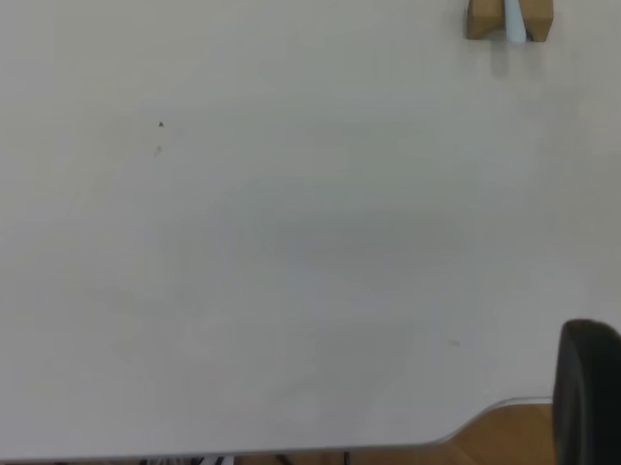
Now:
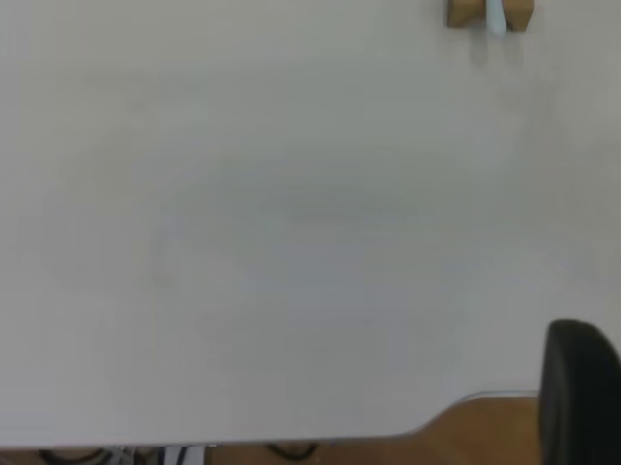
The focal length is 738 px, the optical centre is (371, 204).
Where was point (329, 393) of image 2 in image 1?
[356, 401]
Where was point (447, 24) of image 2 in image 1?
[466, 37]
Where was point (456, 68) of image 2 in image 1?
[476, 78]
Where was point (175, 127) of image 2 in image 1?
[202, 143]
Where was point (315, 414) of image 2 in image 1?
[344, 423]
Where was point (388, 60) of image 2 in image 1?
[409, 73]
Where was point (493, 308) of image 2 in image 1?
[520, 315]
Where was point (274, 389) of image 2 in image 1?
[302, 398]
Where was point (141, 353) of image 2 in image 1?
[171, 364]
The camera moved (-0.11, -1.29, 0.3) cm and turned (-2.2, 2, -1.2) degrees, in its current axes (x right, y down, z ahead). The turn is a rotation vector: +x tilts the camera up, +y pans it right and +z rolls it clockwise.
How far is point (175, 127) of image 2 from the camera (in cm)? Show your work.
In image 1: (202, 143)
Lens distortion: small
Corrected for the turn = (202, 143) rotated by (2.2, -2, 1.2) degrees = (176, 110)
Parallax in y = 110 - 127 = -17 px
Pixels from centre = 110 - 204 = -94 px
Depth = (focal length * move down - pixels from centre * move ahead) / parallax = (738 * (-1.29) - (-94) * 0.3) / (-17) = (-952.02 - (-28.2)) / (-17) = -923.82 / (-17) = 54.3 cm
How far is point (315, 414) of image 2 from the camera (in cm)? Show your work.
In image 1: (344, 423)
Lens distortion: small
Corrected for the turn = (344, 423) rotated by (2.2, -2, 1.2) degrees = (314, 392)
Parallax in y = 392 - 414 = -22 px
Pixels from centre = 392 - 204 = 188 px
Depth = (focal length * move down - pixels from centre * move ahead) / parallax = (738 * (-1.29) - 188 * 0.3) / (-22) = (-952.02 - 56.4) / (-22) = -1008.42 / (-22) = 45.8 cm
